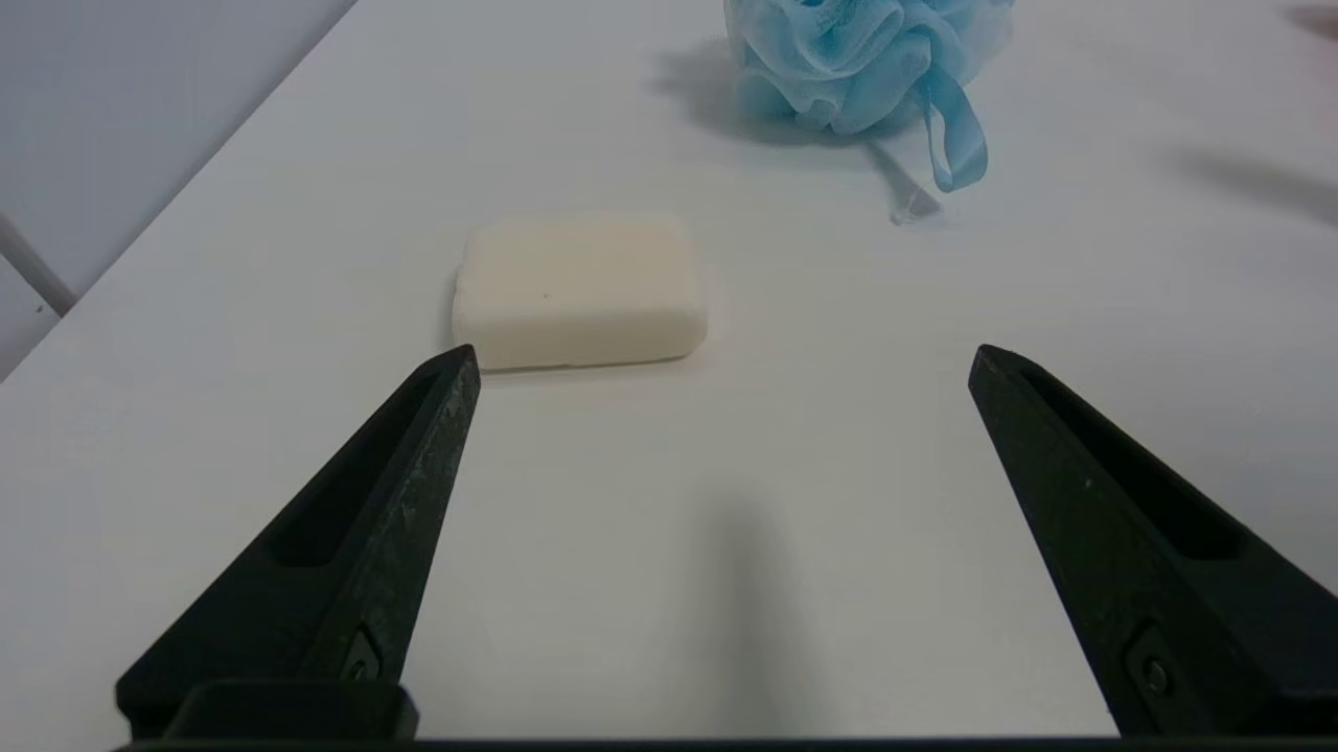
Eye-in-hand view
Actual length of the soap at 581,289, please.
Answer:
The maximum extent of the soap at 581,289 is roughly 8 centimetres.
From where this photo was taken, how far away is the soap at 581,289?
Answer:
Measured from the camera, the soap at 581,289 is 23 centimetres away.
